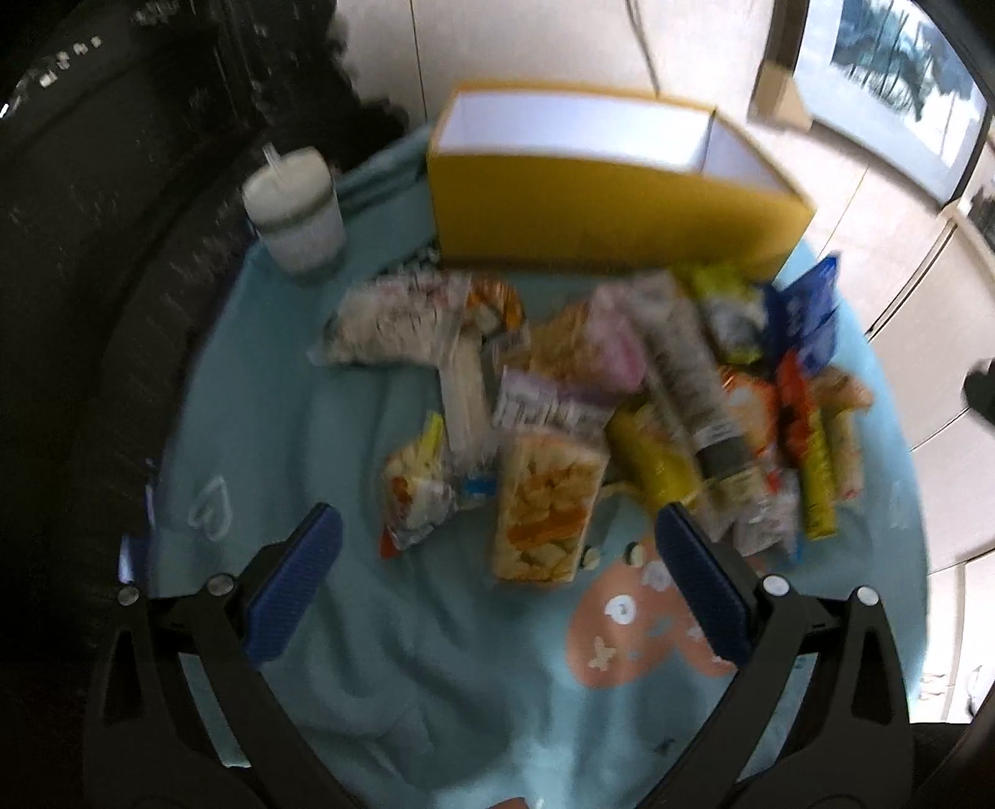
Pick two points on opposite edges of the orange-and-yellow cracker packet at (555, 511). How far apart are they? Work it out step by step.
True span ≈ 4.8 cm
Edges: (497, 497), (589, 520)
Span in the image = √((589 - 497)² + (520 - 497)²) = 95 px
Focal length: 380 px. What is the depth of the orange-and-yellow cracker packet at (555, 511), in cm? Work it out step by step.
Distance = focal length · true span / span in the image = 380 · 4.8 / 95 = 19.2 cm
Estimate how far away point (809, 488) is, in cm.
20.7
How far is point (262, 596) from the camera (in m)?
0.06
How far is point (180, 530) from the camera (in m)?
0.20
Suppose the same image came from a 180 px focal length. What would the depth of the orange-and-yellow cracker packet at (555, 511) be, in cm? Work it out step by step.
Distance = focal length · true span / span in the image = 180 · 4.8 / 95 = 9.1 cm
